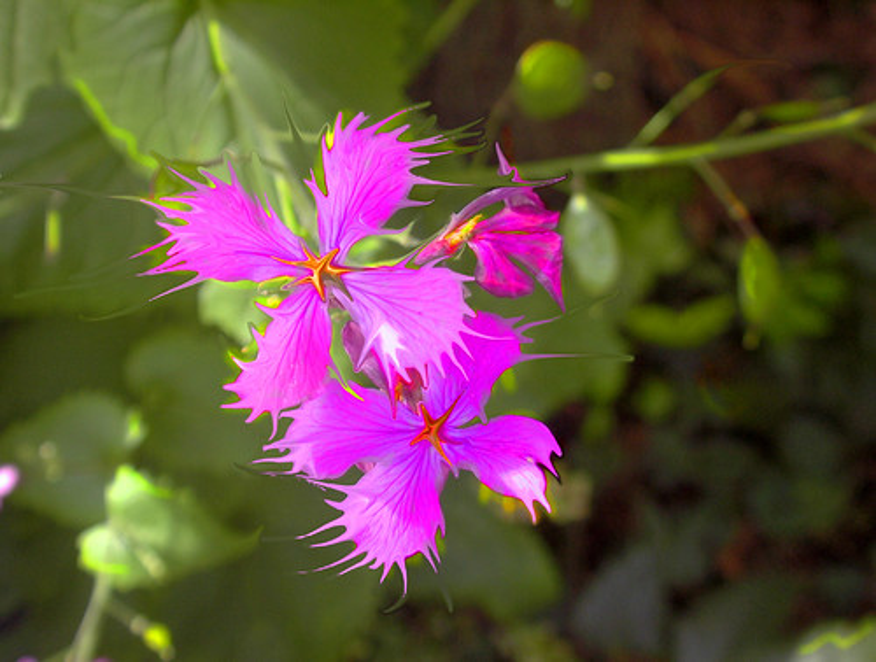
Depth of the fringed petal at 225,235 from the viewer?
A: 0.053 m
B: 0.088 m

B

Could you estimate how far the flower cluster is from the camera?
A: 0.022 m
B: 0.087 m
C: 0.044 m
D: 0.173 m

B

If you stretched a string from the flower cluster at 381,335 straight to the pink flower at 326,268, how long would it be?

0.007 m

Checking: how far is the flower center at 317,270 from my camera right now?
A: 0.090 m
B: 0.041 m
C: 0.061 m
D: 0.028 m

A

Determine the distance from the fringed petal at 225,235 to the flower center at 317,270.

0.007 m

Is point 179,147 more remote from the camera than point 398,169?
A: Yes
B: No

A

Along the viewing direction, how far away is the pink flower at 326,268?
A: 0.053 m
B: 0.091 m

B

